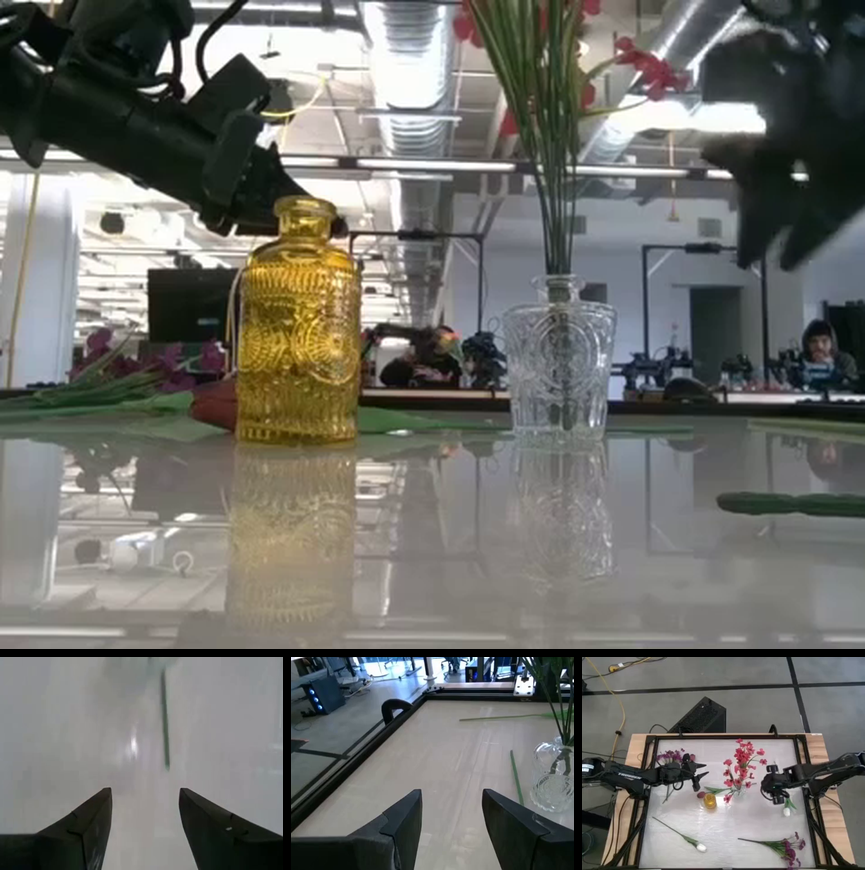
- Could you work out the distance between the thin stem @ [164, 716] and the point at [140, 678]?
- 0.053 metres
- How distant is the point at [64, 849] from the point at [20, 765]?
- 0.177 metres
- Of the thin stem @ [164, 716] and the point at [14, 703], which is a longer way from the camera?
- the thin stem @ [164, 716]
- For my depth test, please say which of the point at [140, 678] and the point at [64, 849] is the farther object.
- the point at [140, 678]
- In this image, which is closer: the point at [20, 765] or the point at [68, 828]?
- the point at [68, 828]
